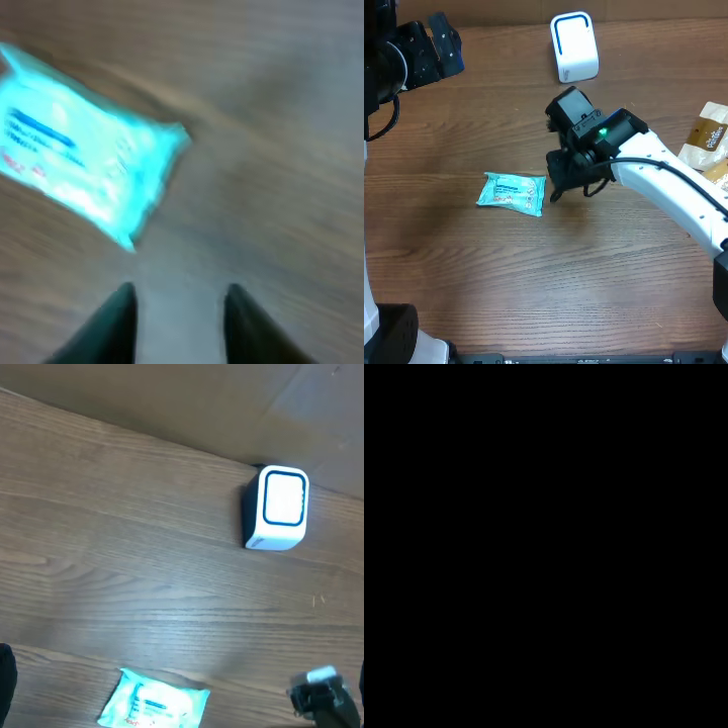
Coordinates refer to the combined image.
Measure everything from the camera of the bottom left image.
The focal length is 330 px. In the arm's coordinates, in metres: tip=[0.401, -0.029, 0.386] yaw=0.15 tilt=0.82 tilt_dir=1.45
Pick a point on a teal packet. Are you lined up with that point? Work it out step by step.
Teal packet: pixel (153, 701)
Going straight down, the gripper lands at: (103, 656)
Offset right in the picture: about 0.072 m
Offset up in the picture: about -0.057 m
Picture right, in the arm's axes = (cos(yaw), sin(yaw)) = (cos(0.15), sin(0.15)) = (0.989, 0.149)
Picture up, in the arm's axes = (-sin(yaw), cos(yaw)) = (-0.149, 0.989)
Move = offset right * picture right + offset up * picture up = 0.072 * (0.989, 0.149) + (-0.057) * (-0.149, 0.989) = (0.080, -0.046) m
Goal = tip + move = (0.401, -0.029) + (0.080, -0.046) = (0.481, -0.075) m
Distance to move = sqrt(0.080^2 + (-0.046)^2) = 0.092 m
Lined up (within 0.02 m)? 0.092 >= 0.02, so no
